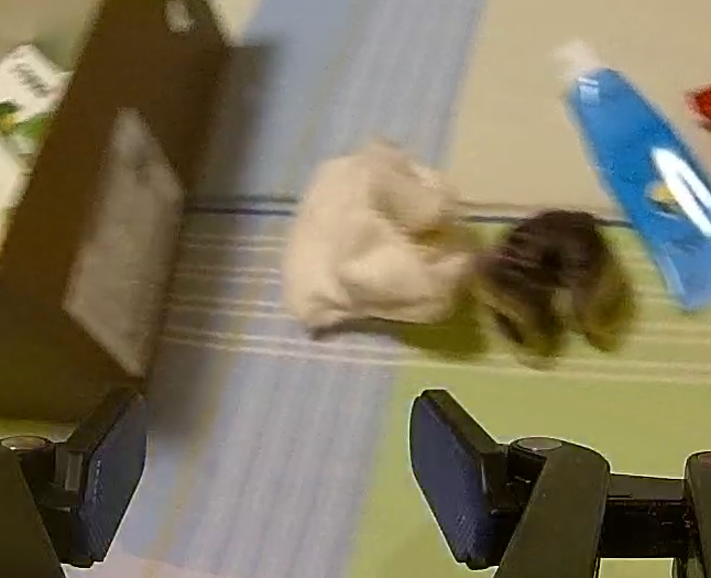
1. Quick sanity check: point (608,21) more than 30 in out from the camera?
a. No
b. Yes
a
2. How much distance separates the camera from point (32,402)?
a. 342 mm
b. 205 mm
a
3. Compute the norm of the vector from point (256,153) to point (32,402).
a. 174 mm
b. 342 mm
a
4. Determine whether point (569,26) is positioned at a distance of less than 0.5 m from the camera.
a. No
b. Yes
b
